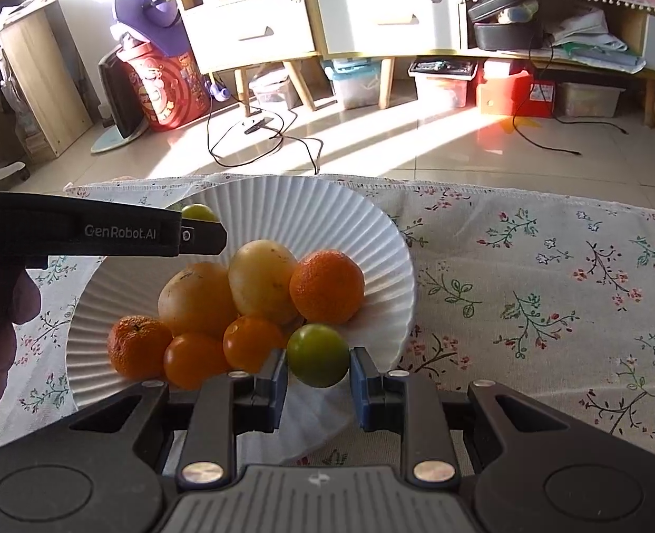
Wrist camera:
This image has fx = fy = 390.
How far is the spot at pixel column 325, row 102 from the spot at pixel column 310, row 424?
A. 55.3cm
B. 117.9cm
B
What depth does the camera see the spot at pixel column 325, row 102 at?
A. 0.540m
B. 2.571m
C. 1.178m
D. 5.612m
C
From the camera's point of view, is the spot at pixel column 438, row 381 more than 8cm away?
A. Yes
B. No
A
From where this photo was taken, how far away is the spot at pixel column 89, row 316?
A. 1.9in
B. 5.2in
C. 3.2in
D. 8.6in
D
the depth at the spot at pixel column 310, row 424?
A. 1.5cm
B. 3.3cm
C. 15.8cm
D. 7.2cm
C
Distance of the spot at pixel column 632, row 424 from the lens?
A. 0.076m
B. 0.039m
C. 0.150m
C
